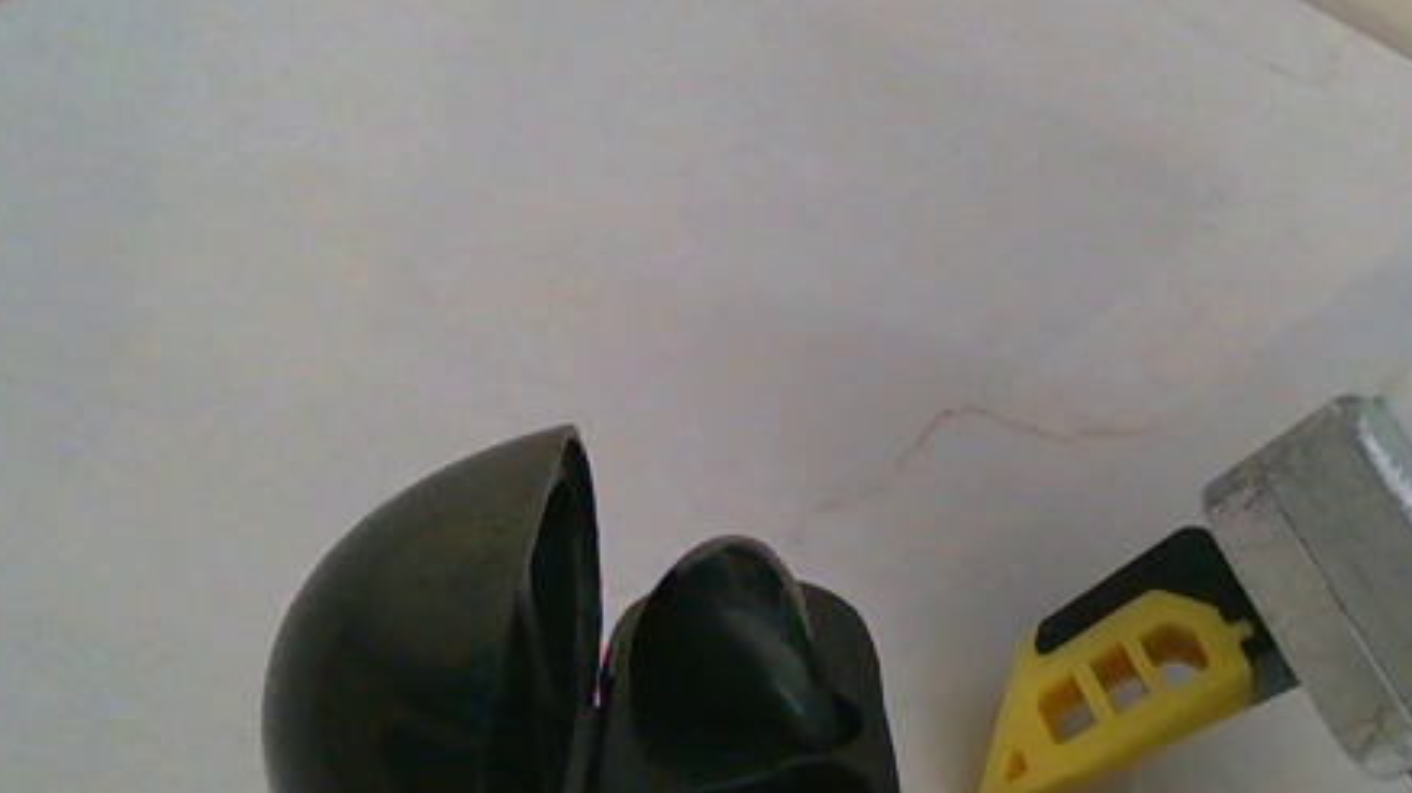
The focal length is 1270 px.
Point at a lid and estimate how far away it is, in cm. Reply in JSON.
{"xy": [440, 649], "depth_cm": 7.1}
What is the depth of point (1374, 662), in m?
0.153
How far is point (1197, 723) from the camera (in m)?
0.224
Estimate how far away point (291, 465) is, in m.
0.216
